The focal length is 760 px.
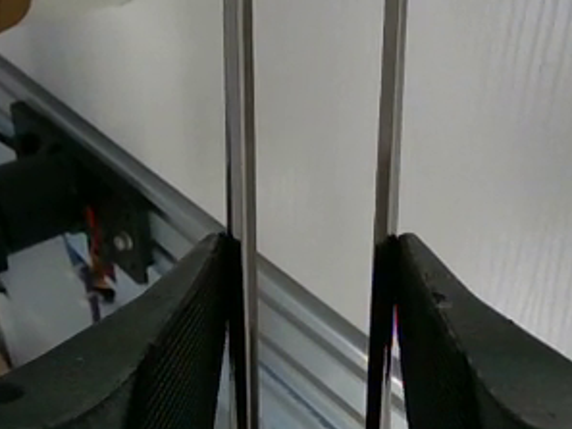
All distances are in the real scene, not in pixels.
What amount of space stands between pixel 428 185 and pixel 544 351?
191 mm

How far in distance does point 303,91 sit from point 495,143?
0.100 meters

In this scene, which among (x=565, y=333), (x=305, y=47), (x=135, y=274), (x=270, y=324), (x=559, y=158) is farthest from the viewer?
(x=135, y=274)

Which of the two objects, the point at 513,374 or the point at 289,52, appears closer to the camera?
the point at 513,374

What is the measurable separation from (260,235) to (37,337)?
1.680ft

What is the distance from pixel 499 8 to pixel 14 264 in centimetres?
67.4

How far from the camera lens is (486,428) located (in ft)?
0.231

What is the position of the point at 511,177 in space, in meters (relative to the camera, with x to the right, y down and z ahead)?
(0.075, -0.012, 0.248)

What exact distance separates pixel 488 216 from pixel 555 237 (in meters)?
0.027

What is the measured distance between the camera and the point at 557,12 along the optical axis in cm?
21.0

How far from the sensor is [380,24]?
266 millimetres

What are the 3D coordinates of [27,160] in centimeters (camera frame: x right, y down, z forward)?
(-18.1, -3.9, 54.0)

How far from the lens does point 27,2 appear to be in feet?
1.168

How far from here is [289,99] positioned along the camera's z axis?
0.330 m

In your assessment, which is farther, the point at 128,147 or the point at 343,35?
the point at 128,147

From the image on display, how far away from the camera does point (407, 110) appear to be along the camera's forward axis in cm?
27.4

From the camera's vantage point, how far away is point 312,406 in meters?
0.412

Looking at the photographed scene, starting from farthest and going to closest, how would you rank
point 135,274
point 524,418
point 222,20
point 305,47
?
1. point 135,274
2. point 222,20
3. point 305,47
4. point 524,418

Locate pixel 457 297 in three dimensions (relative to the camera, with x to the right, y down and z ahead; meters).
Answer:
(0.025, 0.012, 0.111)

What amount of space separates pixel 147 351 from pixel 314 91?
9.20 inches

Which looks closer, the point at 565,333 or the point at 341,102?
the point at 565,333

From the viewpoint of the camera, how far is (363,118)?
295 mm

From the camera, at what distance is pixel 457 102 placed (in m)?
0.253
